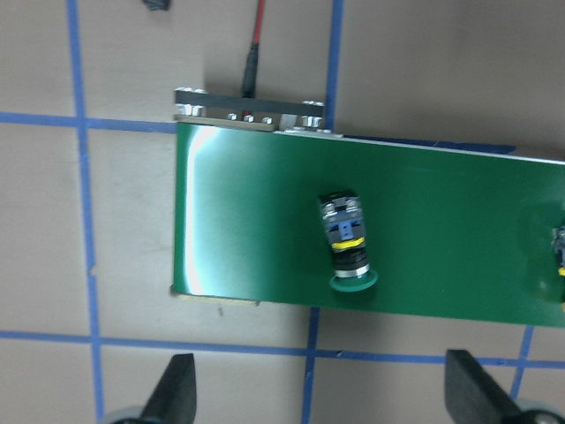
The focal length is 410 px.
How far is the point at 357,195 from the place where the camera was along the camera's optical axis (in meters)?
0.344

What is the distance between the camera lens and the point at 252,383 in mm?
471

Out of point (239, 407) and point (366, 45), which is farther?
point (239, 407)

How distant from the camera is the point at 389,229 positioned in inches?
13.86

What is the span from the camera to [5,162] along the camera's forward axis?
1.332ft

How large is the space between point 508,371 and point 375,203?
28.9cm

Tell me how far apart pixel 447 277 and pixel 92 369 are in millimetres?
396

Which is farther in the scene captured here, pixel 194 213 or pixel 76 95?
pixel 76 95

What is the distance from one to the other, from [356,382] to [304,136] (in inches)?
11.85

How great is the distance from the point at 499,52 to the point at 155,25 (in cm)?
32.0

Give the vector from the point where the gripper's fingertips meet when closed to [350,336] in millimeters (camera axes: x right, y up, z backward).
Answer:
(61, -79, -297)

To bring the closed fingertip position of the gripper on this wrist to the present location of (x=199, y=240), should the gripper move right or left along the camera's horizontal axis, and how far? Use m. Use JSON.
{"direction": "left", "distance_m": 0.085}

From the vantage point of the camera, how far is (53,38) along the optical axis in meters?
0.377

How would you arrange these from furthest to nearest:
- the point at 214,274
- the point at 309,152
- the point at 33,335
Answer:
the point at 33,335 > the point at 214,274 > the point at 309,152

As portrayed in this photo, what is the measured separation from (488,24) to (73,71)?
1.277 ft

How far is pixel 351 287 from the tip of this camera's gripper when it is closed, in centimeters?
19.8

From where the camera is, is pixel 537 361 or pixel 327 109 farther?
pixel 537 361

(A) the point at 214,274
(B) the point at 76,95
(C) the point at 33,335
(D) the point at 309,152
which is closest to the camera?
(D) the point at 309,152

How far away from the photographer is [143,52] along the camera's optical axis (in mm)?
381

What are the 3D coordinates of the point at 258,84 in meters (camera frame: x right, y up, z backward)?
(-0.025, 0.123, -0.388)

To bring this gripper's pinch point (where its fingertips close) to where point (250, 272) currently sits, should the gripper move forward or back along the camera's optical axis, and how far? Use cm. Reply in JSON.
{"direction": "forward", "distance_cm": 19.9}

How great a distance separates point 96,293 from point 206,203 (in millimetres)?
193

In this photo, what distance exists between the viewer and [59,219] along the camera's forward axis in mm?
421

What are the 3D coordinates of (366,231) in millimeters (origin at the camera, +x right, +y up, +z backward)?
(70, -16, -352)

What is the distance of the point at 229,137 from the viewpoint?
0.331 m

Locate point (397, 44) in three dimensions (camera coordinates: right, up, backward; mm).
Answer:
(105, 157, -381)

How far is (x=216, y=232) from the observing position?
351 millimetres
